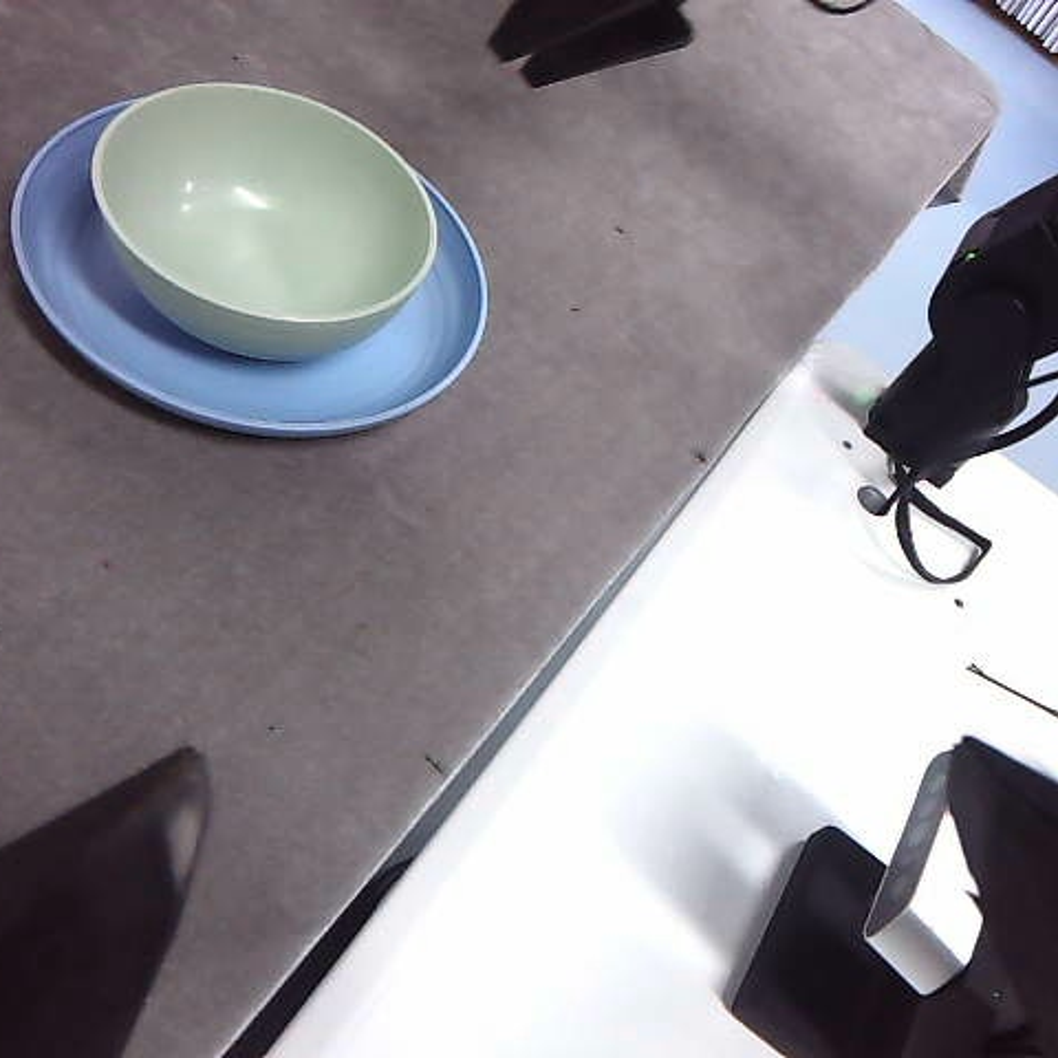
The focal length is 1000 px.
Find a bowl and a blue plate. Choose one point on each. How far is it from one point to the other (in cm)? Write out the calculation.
Bowl: pixel (265, 219), depth ≈ 47.5 cm
Blue plate: pixel (358, 386), depth ≈ 44.7 cm
Gap in the image plane ≈ 9.7 cm
Depth gap = 47.5 - 44.7 = 2.8 cm
Straight-line distance = sqrt(gap in the image plane^2 + depth gap^2) = sqrt(9.7^2 + 2.8^2) = 10.1 cm
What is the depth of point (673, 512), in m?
0.490
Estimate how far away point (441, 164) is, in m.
0.562
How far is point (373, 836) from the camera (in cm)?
35.2
